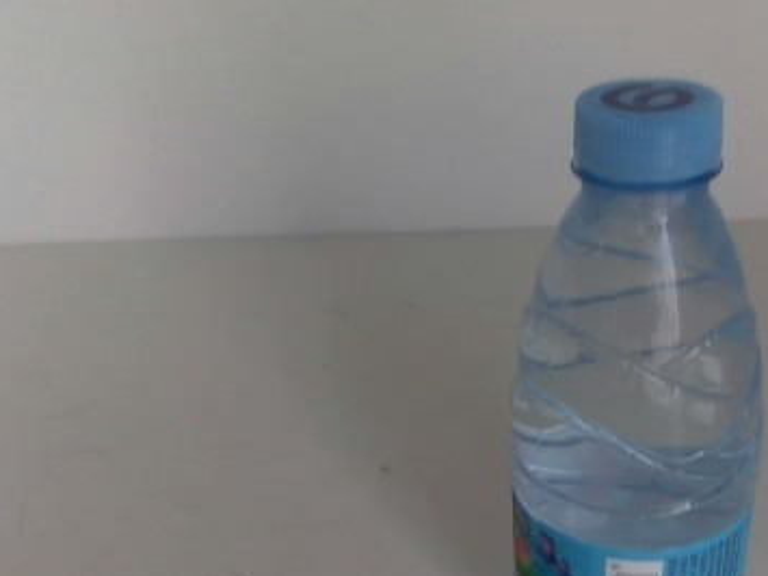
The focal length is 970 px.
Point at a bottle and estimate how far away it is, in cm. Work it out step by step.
Pixel: (639, 360)
Edge pixels: (513, 389), (760, 389)
Apparent span = 760 - 513 = 247 px
Real span ≈ 5.9 cm
Depth = focal length * real span / apparent span = 970 * 5.9 / 247 = 23.2 cm
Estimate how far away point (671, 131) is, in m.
0.189
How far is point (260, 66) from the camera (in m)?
0.506
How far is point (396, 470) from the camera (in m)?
0.370
